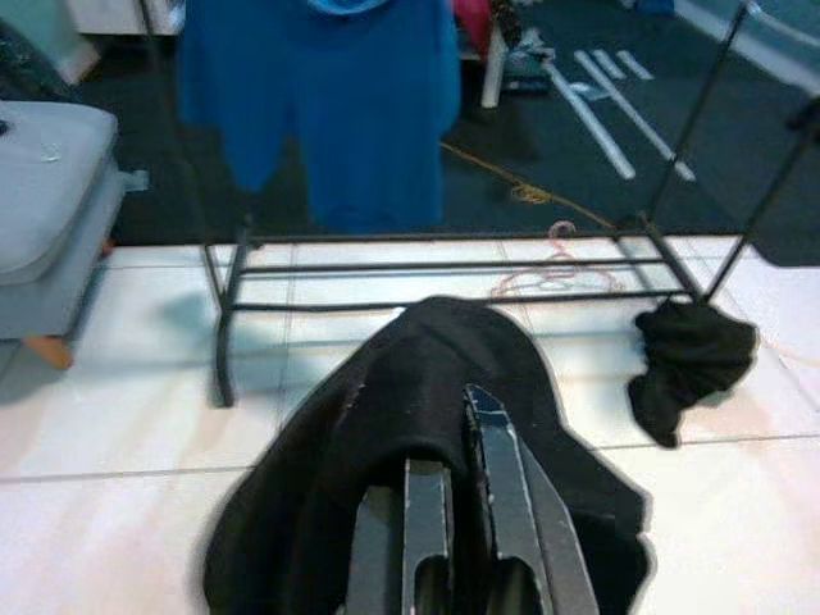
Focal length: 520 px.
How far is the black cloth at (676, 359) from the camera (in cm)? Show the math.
Actual span ~ 25.5 cm
Endpoints: (632, 407), (721, 312)
Span in pixels = sqrt((721 - 632)**2 + (407 - 312)**2) = 130 px
Depth = focal length * actual span / span in pixels = 520 * 25.5 / 130 = 102.0 cm
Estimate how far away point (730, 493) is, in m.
0.896
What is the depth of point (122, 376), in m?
1.010
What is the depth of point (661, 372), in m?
1.030
